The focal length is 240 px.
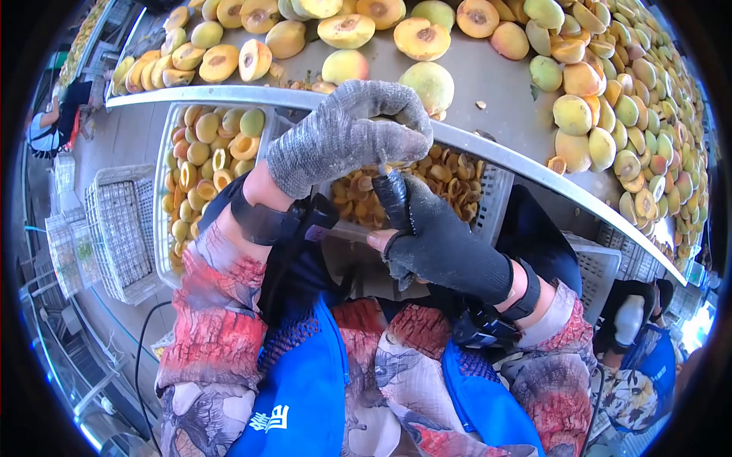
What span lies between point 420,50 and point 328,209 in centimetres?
20.1

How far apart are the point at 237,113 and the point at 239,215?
349mm

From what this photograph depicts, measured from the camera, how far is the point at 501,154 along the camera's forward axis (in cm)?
21.0

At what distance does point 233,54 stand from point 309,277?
1.130ft

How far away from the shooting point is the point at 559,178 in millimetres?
208

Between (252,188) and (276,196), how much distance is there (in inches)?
0.80

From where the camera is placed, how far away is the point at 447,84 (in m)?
0.223

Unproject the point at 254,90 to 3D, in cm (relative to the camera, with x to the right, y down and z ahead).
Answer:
(-13.0, -14.6, 21.2)

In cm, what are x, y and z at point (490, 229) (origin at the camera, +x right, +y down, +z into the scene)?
(23.6, 1.9, 41.7)

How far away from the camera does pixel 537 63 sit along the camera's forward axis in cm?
20.5

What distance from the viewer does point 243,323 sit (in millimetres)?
185

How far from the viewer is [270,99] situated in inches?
8.43

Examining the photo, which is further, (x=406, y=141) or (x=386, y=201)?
(x=386, y=201)

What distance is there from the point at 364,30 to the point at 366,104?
0.500 ft

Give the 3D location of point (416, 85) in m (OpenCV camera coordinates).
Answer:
(0.050, -0.144, 0.219)

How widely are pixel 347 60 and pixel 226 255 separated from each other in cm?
23.7

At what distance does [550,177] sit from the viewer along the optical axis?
0.688 ft

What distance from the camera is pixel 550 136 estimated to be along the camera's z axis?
24.3 cm

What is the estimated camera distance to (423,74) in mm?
212
